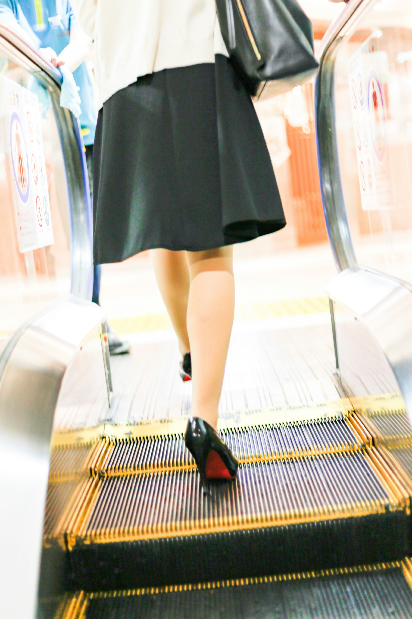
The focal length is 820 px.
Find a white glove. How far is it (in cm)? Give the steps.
Location: (70, 93)
Endpoints: (63, 64), (76, 117)
Apparent size = sqrt((76 - 63)**2 + (117 - 64)**2) = 55 px
Physical size ~ 20.0 cm
Distance from the camera = focal length * physical size / apparent size = 820 * 20.0 / 55 = 298.2 cm
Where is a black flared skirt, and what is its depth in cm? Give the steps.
Location: (180, 165)
Endpoints: (113, 261), (239, 81)
Apparent size = sqrt((239 - 113)**2 + (261 - 81)**2) = 220 px
Physical size ~ 58.3 cm
Distance from the camera = focal length * physical size / apparent size = 820 * 58.3 / 220 = 217.3 cm
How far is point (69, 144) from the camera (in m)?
3.33
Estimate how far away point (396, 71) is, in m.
2.43
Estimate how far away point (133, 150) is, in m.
2.23
